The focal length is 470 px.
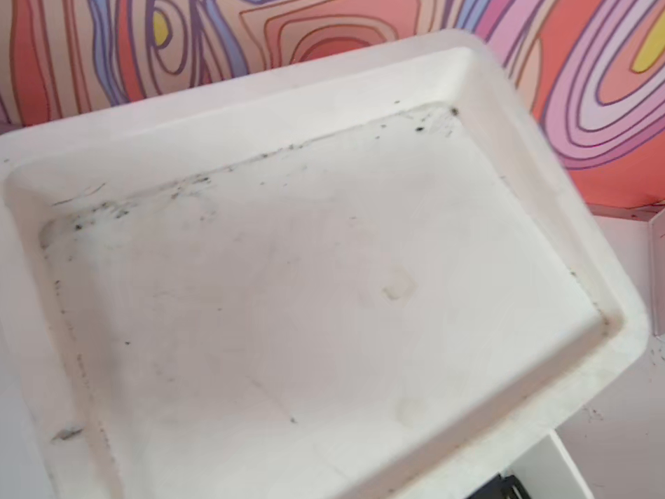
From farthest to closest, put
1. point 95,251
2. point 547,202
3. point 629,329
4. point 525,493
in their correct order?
point 525,493 > point 547,202 > point 629,329 > point 95,251

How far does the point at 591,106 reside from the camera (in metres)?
0.54

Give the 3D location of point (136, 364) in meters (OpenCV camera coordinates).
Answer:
(-0.080, 0.045, 0.193)

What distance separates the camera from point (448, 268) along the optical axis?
0.24m

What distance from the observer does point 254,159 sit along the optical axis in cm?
25.3

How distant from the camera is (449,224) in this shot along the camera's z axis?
0.26 m

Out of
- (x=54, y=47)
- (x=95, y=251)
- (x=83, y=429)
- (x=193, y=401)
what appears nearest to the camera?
(x=83, y=429)

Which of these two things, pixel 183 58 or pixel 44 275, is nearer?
pixel 44 275

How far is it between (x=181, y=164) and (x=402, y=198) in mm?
116

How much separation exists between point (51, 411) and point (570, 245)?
9.71 inches

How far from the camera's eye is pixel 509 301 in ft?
0.80

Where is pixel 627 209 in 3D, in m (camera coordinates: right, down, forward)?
(0.417, -0.051, 0.662)

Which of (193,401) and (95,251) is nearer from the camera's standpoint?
(193,401)

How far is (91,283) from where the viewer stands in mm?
206

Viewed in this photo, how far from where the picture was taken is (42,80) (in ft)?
1.62

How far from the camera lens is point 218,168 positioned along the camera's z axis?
0.808ft

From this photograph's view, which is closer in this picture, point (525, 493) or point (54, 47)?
point (525, 493)

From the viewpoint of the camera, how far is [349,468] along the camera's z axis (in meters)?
0.19

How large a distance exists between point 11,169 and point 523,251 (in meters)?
0.24

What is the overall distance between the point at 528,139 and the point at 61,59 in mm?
450

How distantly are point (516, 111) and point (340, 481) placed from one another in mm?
206

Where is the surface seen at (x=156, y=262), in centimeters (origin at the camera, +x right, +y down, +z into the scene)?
(-8.0, 0.6, 21.6)

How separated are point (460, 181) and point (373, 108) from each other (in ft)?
0.21
